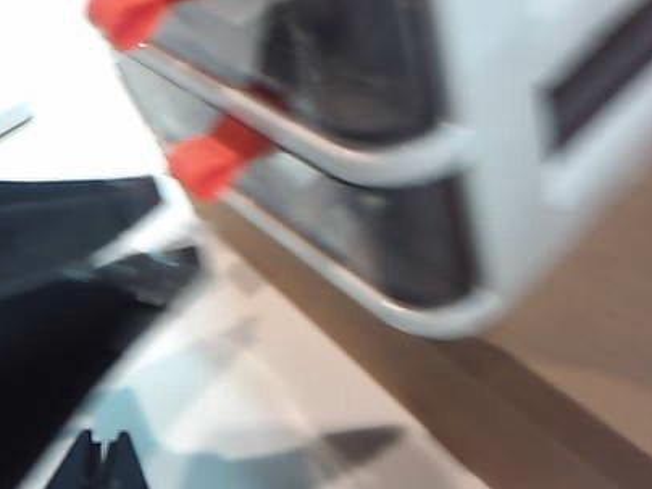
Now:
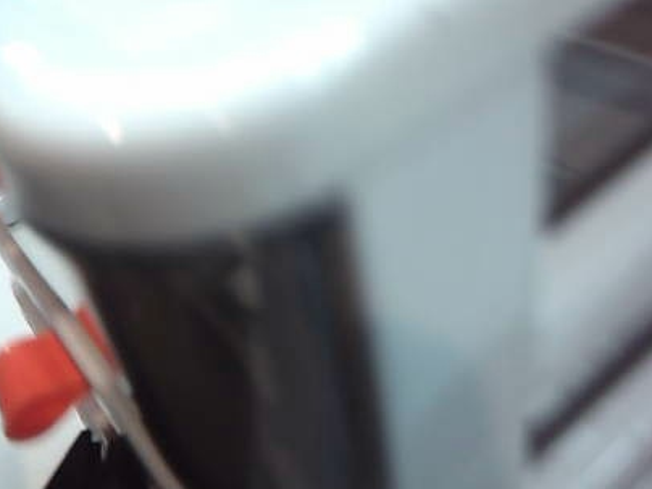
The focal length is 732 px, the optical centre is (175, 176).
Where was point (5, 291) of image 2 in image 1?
[87, 131]
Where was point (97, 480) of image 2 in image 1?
on the gripper
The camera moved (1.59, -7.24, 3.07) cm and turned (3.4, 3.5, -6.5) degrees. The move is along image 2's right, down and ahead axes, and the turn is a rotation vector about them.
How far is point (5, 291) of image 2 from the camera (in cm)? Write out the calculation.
In image 1: (87, 131)
Lens distortion: small
With the camera's turn undone = (87, 131) rotated by (-3.4, -3.5, 6.5) degrees = (45, 162)
Disparity in y = 162 - 291 = -129 px
Pixels from centre = 162 - 176 = -14 px
Depth = (focal length × move down - pixels from centre × move ahead) / disparity = (732 × (-7.24) - (-14) × 3.07) / (-129) = (-5299.68 - (-42.98)) / (-129) = -5256.7 / (-129) = 40.7 cm
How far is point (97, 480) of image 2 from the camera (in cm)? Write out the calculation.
In image 1: it moves with the camera, so can't triangulate
Depth by eye ≈ 8.7 cm
